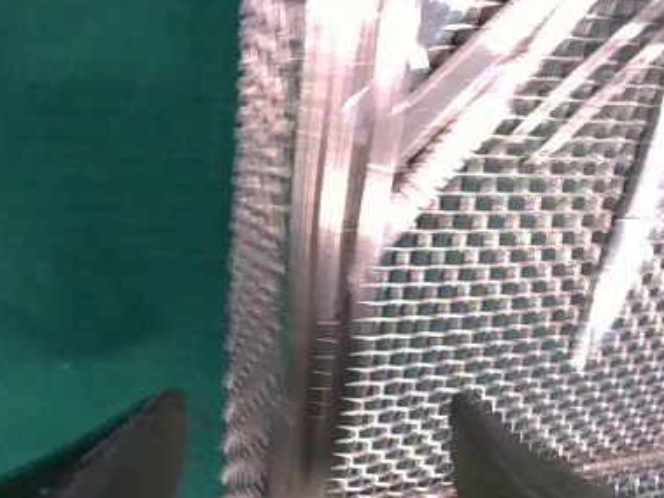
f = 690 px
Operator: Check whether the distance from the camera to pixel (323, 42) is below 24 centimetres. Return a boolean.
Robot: True
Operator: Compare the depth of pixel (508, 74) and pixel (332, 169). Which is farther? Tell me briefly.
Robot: Of pixel (508, 74) and pixel (332, 169), the more distant from the viewpoint is pixel (508, 74).
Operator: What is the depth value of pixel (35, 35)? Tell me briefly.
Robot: In this image, the depth of pixel (35, 35) is roughly 13.3 centimetres.
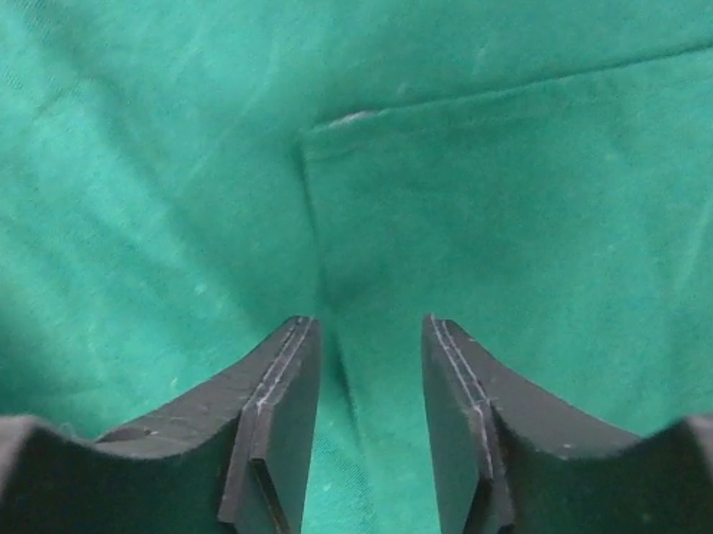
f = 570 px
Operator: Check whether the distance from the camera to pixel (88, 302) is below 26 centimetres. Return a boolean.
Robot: True
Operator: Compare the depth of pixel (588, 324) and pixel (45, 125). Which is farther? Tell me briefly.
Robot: Of pixel (588, 324) and pixel (45, 125), the more distant from the viewpoint is pixel (588, 324).
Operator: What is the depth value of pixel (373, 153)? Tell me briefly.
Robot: In this image, the depth of pixel (373, 153) is roughly 14.8 centimetres.
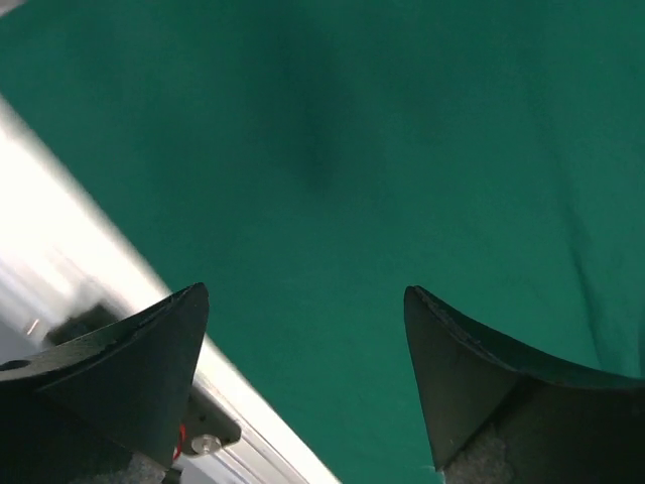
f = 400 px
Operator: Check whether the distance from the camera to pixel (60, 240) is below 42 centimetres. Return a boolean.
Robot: True
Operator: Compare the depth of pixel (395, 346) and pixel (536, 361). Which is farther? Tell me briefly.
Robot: Of pixel (395, 346) and pixel (536, 361), the more distant from the viewpoint is pixel (395, 346).
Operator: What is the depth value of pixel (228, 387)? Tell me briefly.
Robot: In this image, the depth of pixel (228, 387) is roughly 36.9 centimetres.
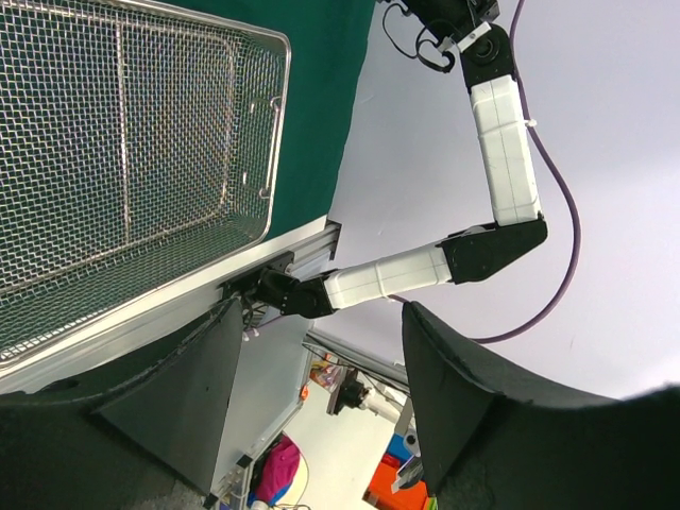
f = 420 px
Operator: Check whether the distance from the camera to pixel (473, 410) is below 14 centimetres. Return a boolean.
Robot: True
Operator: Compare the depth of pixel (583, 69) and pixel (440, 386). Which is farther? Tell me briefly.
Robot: Of pixel (583, 69) and pixel (440, 386), the more distant from the viewpoint is pixel (583, 69).
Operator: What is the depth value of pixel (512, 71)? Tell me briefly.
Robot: In this image, the depth of pixel (512, 71) is roughly 48.5 centimetres.
